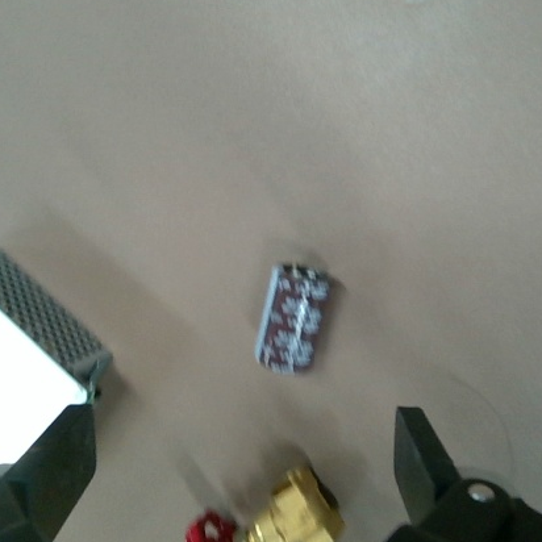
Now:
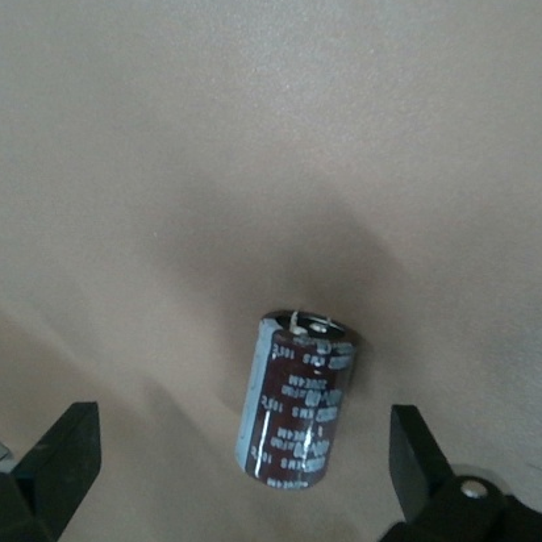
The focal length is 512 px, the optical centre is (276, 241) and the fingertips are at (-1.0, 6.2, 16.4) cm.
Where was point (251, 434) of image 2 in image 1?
[264, 336]
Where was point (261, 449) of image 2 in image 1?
[268, 345]
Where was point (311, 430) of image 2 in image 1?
[300, 337]
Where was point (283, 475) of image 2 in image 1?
[281, 364]
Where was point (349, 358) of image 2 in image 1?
[326, 293]
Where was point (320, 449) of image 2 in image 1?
[306, 351]
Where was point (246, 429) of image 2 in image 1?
[261, 333]
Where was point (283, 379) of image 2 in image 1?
[283, 301]
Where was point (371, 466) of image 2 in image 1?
[345, 371]
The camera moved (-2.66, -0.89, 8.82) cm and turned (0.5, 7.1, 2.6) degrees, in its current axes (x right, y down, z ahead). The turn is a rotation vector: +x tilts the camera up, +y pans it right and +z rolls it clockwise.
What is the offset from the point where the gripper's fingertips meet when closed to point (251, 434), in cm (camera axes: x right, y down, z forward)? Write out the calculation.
Same point in image 1: (264, 336)
Lens distortion: small
Without the rotation = (264, 336) rotated by (-0.5, -7.1, -2.6) degrees = (204, 344)
Shift in y = 344 − 434 = -90 px
Pixels from centre = 344 − 241 = 103 px
Depth = (focal length × move down − pixels from centre × move ahead) ÷ shift = (512 × (-0.89) − 103 × 8.82) ÷ (-90) = (-455.68 − 908.46) ÷ (-90) = -1364.14 ÷ (-90) = 15.2 cm
Right of the camera = (x − centre x) × depth ÷ focal length = (251 − 276) × 15.2 ÷ 512 = -0.7 cm
Down from the camera = (y − centre y) × depth ÷ focal length = (434 − 241) × 15.2 ÷ 512 = 5.7 cm
From the fingertips = (right, down, depth) − fingertips = (-0.7, 5.7, 15.2) − (-1.0, 6.2, 16.4) = (0.3, -0.5, -1.2) cm
Between the fingers? yes
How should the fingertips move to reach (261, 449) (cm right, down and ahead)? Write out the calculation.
Same point in image 1: (268, 345)
Lens distortion: small
Without the rotation = (268, 345) rotated by (-0.5, -7.1, -2.6) degrees = (209, 352)
Shift in y = 352 − 449 = -97 px
Pixels from centre = 352 − 241 = 111 px
Depth = (focal length × move down − pixels from centre × move ahead) ÷ shift = (512 × (-0.89) − 111 × 8.82) ÷ (-97) = (-455.68 − 979.02) ÷ (-97) = -1434.7 ÷ (-97) = 14.8 cm
Right of the camera = (x − centre x) × depth ÷ focal length = (261 − 276) × 14.8 ÷ 512 = -0.4 cm
Down from the camera = (y − centre y) × depth ÷ focal length = (449 − 241) × 14.8 ÷ 512 = 6.0 cm
From the fingertips = (right, down, depth) − fingertips = (-0.4, 6.0, 14.8) − (-1.0, 6.2, 16.4) = (0.6, -0.2, -1.6) cm
Between the fingers? yes
